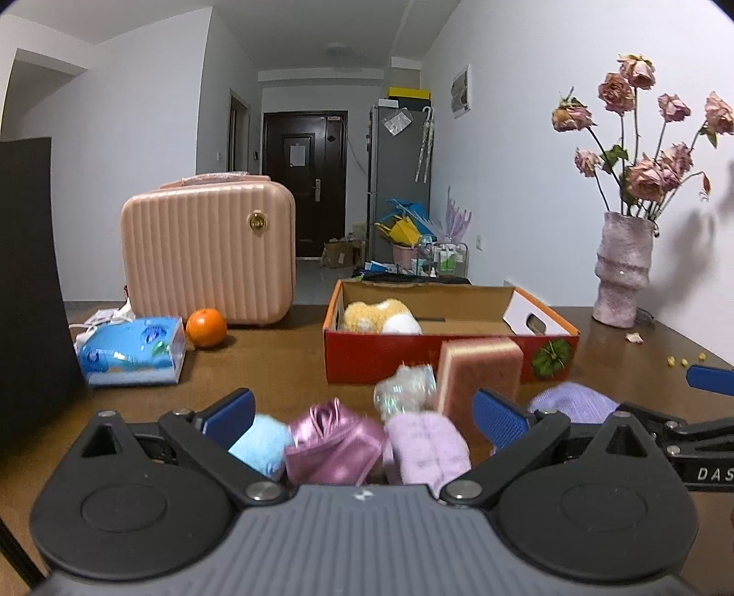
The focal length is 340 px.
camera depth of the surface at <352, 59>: 3484 mm
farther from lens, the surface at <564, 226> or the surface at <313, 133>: The surface at <313, 133>
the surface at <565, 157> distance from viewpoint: 1042 mm
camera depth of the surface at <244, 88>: 3252 mm
